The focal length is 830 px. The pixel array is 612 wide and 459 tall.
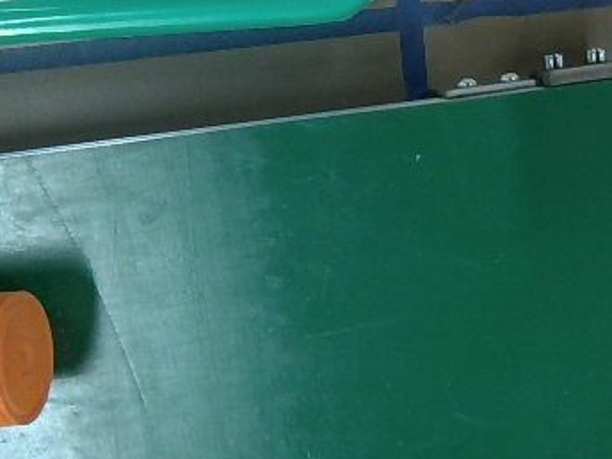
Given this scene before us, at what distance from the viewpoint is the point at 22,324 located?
0.961 feet

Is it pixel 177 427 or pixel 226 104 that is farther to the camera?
pixel 226 104

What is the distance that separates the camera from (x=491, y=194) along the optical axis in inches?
11.23

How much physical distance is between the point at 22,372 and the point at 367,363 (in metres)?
0.12

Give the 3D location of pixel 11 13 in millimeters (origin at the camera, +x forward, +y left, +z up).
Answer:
(337, 116, 85)

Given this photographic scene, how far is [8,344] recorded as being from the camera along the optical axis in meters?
0.29

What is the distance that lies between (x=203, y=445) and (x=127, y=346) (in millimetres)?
47

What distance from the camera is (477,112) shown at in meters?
0.28

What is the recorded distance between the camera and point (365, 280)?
11.63 inches

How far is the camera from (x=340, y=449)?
309 mm

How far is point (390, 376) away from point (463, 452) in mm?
40

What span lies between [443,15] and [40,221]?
178mm

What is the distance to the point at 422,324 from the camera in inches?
11.69

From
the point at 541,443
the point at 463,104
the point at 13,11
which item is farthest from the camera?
the point at 13,11

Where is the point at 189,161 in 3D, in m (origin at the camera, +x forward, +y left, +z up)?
(0.292, 0.040, 0.024)

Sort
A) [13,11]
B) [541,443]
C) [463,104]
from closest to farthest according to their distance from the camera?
[463,104]
[541,443]
[13,11]

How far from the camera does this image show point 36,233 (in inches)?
11.95

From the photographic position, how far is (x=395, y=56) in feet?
1.13

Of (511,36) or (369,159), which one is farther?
(511,36)

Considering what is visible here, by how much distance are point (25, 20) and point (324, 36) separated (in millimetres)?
117

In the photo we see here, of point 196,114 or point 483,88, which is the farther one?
point 196,114

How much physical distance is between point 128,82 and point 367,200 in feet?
0.42

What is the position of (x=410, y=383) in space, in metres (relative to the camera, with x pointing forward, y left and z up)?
(0.301, -0.038, -0.056)
